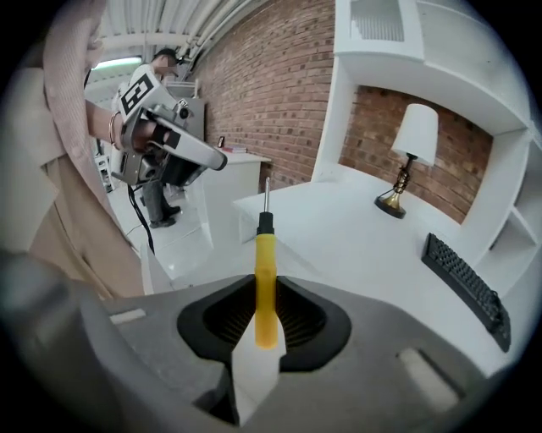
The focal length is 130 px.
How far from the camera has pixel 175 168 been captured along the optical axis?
0.16m

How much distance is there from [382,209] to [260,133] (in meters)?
1.07

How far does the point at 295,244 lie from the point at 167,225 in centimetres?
163.2

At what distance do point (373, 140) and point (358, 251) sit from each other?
2.083 feet

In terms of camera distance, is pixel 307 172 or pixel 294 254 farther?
pixel 307 172

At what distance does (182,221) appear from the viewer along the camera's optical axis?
138.1cm

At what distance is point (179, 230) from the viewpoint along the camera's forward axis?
49.41 inches

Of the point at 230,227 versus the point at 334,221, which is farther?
the point at 230,227

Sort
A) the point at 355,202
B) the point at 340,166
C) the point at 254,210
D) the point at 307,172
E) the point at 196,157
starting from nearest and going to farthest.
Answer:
1. the point at 196,157
2. the point at 254,210
3. the point at 355,202
4. the point at 340,166
5. the point at 307,172

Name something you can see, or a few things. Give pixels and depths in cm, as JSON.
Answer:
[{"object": "screwdriver", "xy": [265, 271], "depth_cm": 10.6}]

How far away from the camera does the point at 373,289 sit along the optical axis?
0.14 metres

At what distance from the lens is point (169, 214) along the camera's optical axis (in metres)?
1.39

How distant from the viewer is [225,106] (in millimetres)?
1260

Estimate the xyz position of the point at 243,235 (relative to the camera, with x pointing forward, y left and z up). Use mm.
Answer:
(347, 70, -55)

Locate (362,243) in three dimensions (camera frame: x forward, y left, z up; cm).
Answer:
(22.2, -18.7, -5.5)

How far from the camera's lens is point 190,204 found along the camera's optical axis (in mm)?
1684

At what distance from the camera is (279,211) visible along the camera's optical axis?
0.29 m

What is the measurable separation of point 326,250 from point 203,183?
30.23 inches
